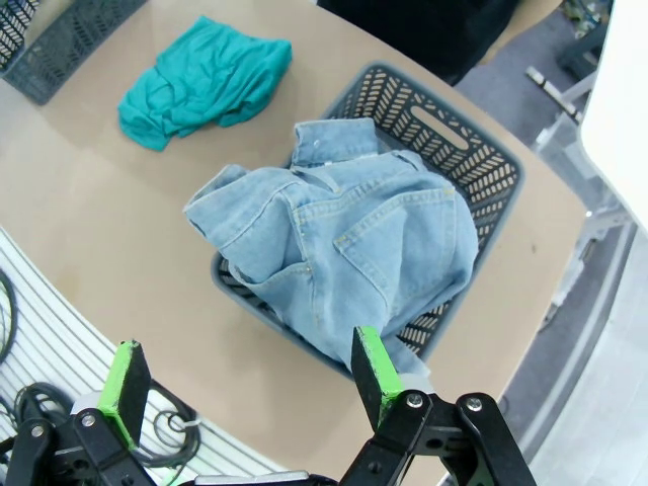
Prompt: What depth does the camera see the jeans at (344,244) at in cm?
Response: 30.4 centimeters

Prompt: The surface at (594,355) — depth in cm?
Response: 131.6 centimeters

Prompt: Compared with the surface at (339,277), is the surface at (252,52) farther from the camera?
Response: Yes

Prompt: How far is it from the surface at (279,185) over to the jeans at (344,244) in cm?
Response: 7.2 centimeters

